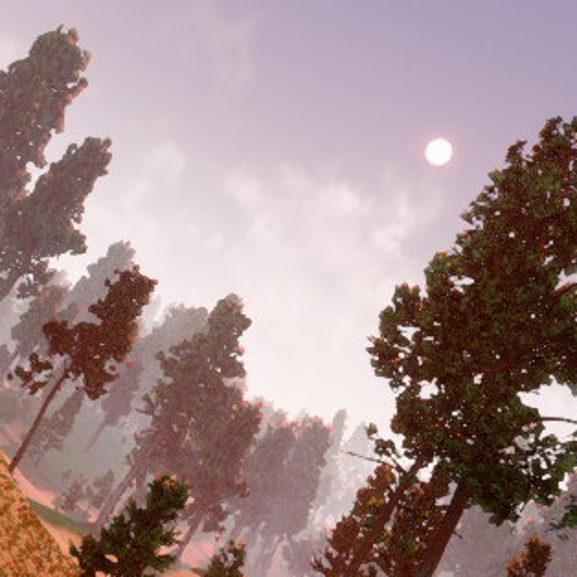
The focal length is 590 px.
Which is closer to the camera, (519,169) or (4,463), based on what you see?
(4,463)

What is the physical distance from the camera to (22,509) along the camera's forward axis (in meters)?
28.5

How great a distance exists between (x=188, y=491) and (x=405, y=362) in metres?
17.0

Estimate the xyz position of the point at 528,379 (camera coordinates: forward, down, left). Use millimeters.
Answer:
(36294, 5610, -14169)

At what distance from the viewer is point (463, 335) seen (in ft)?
120

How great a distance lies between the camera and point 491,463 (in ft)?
112

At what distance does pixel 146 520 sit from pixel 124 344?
3220cm

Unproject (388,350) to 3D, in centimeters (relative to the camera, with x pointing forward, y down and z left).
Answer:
(3705, 399, -610)

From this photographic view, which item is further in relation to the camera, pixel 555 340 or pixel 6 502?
pixel 555 340

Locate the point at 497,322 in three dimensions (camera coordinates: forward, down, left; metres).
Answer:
(31.25, 1.90, -10.58)

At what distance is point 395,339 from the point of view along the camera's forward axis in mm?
35929

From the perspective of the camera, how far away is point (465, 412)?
34.7 metres

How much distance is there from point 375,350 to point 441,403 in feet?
16.9

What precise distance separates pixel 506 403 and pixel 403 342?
6670 mm

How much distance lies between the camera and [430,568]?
3348cm

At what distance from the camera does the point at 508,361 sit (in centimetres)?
3709

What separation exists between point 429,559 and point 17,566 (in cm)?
2225

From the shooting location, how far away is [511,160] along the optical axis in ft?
134

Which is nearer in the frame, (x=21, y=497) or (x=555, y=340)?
(x=21, y=497)

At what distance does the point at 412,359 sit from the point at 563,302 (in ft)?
27.9

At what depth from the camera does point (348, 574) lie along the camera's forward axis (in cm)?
3389

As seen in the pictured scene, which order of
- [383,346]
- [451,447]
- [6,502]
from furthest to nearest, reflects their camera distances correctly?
[383,346] > [451,447] > [6,502]

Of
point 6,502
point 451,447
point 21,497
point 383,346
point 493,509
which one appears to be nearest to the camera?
point 6,502
